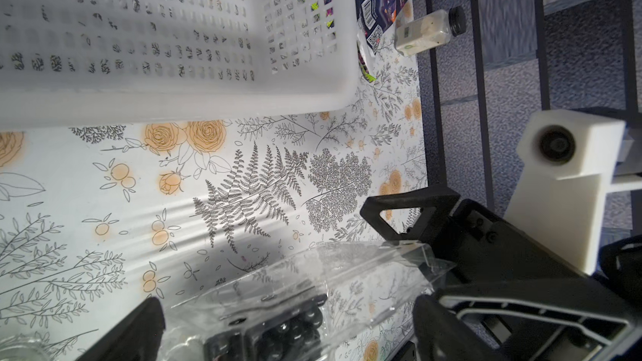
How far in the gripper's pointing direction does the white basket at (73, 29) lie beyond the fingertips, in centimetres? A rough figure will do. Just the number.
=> 14
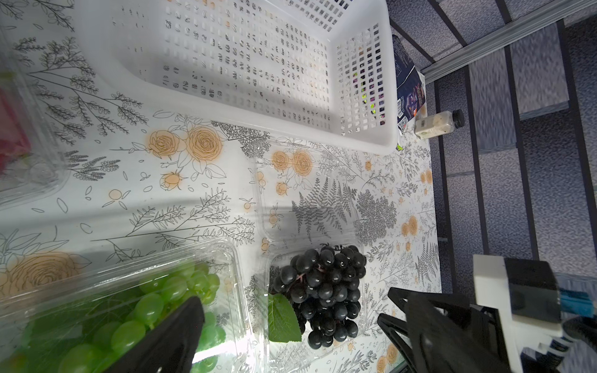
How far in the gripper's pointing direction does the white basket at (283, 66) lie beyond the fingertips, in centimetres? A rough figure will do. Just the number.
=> 31
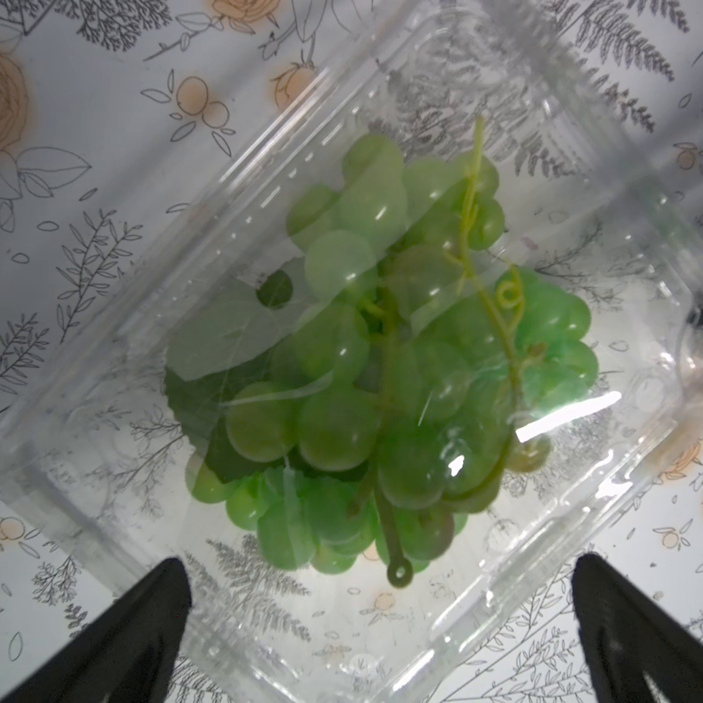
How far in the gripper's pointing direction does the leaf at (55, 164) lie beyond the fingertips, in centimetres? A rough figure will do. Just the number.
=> 10
